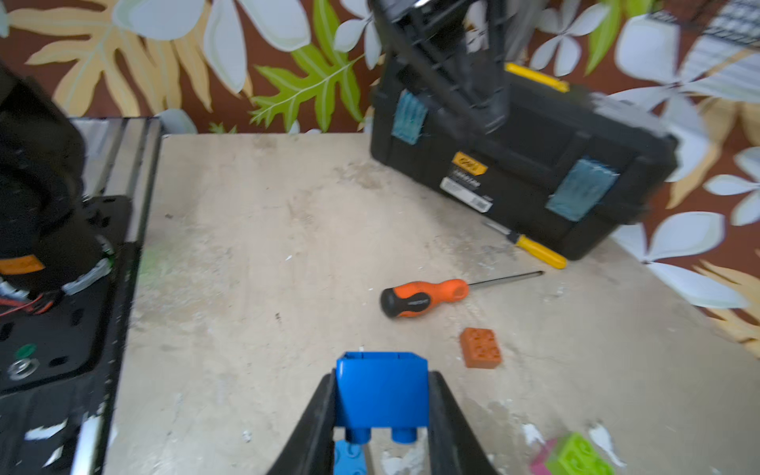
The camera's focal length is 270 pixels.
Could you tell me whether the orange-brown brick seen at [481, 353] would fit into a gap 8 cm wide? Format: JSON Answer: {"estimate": true}
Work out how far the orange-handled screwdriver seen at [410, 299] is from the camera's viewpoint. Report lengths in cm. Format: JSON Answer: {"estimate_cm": 28}
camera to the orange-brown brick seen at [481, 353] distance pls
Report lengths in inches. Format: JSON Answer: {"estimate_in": 10}
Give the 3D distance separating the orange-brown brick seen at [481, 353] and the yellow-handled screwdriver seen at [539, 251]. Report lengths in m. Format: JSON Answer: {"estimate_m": 0.22}
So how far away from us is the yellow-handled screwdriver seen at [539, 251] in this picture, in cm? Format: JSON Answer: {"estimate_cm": 40}
